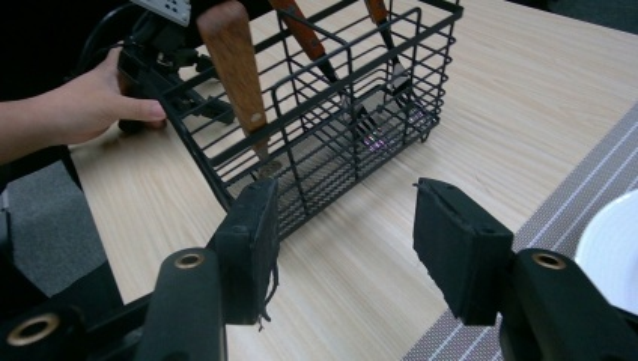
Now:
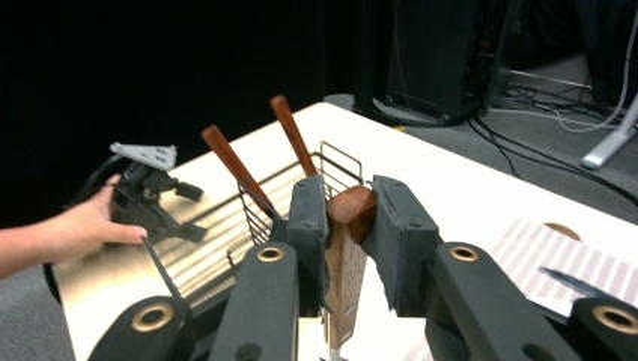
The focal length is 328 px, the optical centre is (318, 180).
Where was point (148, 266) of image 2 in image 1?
[175, 155]
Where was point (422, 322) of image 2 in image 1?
[523, 215]
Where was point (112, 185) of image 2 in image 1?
[117, 51]
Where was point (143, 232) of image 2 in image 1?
[162, 107]
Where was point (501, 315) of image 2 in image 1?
on the gripper
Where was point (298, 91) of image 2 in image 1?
out of view
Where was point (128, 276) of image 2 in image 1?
[153, 164]
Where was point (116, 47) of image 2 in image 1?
out of view
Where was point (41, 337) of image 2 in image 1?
[92, 237]
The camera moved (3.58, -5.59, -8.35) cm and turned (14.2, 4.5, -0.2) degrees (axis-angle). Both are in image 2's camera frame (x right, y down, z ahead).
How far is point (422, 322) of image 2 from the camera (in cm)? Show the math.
Match in image 1: (523, 215)
Lens distortion: small
With the camera's turn undone = (523, 215) rotated by (-14.2, -4.5, 0.2) degrees = (499, 298)
Shift in x = 499 - 422 = 77 px
Pixels from centre = 499 - 318 = 181 px
Depth = (focal length × move right - pixels from centre × move ahead) / shift = (328 × 3.58 - 181 × (-8.35)) / 77 = (1174.24 - (-1511.35)) / 77 = 2685.59 / 77 = 34.9 cm
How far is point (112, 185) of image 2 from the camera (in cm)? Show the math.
Match in image 1: (117, 51)
Lens distortion: small
With the camera's turn undone = (117, 51) rotated by (-14.2, -4.5, 0.2) degrees = (95, 133)
Shift in y = 133 - 185 = -52 px
Pixels from centre = 133 - 180 = -47 px
Depth = (focal length × move down - pixels from centre × move ahead) / shift = (328 × (-5.59) - (-47) × (-8.35)) / (-52) = (-1833.52 - 392.45) / (-52) = -2225.97 / (-52) = 42.8 cm
